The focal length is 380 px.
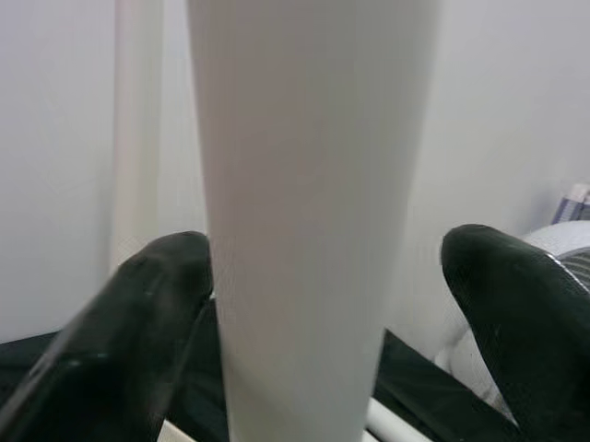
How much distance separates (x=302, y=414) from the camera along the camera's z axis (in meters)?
0.072

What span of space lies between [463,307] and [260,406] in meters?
0.051

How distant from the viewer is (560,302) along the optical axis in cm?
6.2

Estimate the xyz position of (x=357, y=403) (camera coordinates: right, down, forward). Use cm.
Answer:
(1.2, 3.8, 7.6)

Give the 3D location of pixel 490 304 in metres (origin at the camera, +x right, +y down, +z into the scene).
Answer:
(0.039, 0.017, 0.075)

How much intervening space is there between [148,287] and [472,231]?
7.5 cm

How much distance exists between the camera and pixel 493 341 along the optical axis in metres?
0.072

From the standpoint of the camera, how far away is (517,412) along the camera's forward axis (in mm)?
65

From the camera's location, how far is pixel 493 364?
0.234 ft

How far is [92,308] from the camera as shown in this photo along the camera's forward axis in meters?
0.060

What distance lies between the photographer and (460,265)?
86 mm

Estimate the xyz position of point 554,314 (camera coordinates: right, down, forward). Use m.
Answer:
(0.043, 0.016, 0.062)

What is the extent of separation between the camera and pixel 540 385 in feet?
0.205

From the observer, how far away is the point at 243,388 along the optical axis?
0.075 metres
